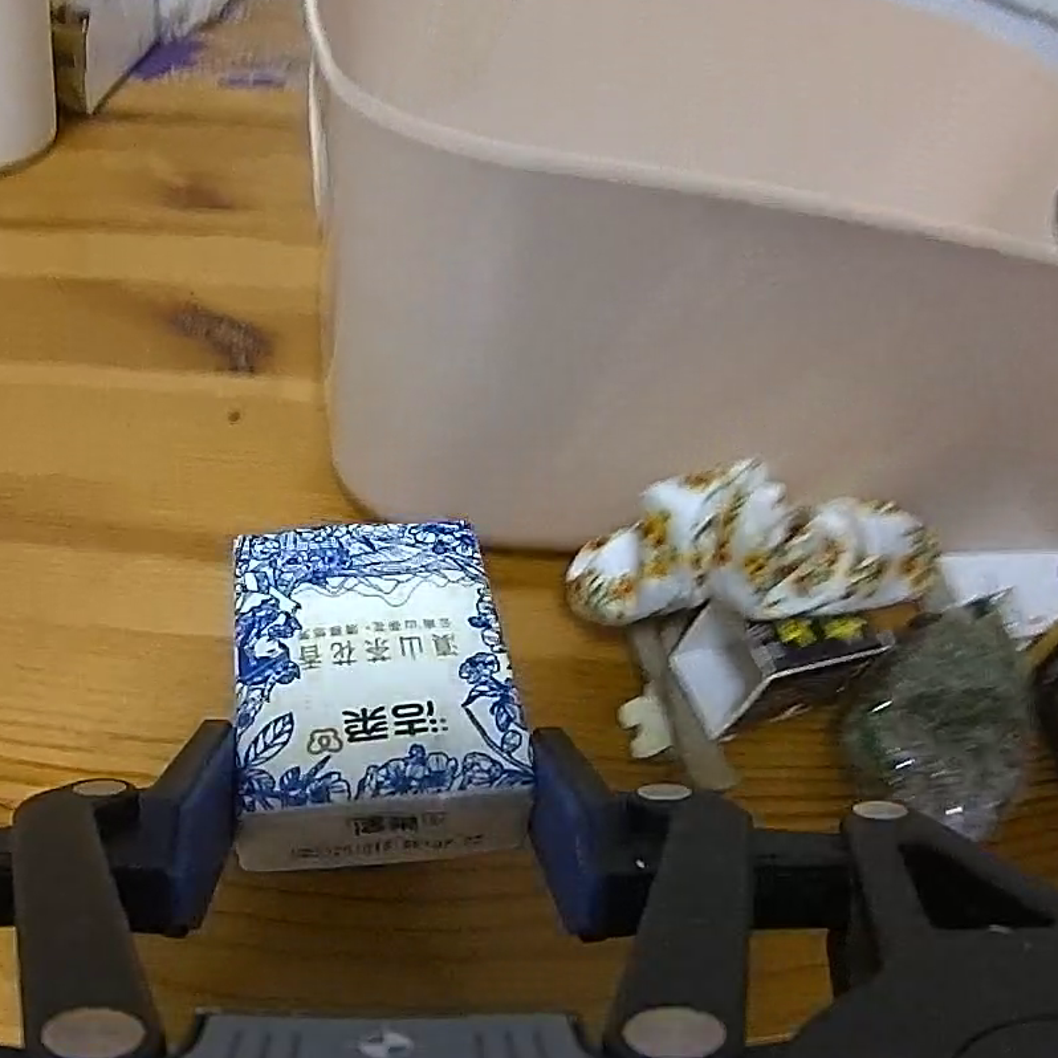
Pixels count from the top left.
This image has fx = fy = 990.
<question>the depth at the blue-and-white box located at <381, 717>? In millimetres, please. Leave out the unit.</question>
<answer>142</answer>
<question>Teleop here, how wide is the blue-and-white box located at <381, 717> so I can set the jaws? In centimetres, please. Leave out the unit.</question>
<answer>4.2</answer>
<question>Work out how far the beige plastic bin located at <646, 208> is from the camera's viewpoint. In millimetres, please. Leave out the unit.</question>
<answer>167</answer>
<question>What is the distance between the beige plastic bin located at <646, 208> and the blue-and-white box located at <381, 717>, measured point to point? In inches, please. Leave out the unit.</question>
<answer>3.9</answer>
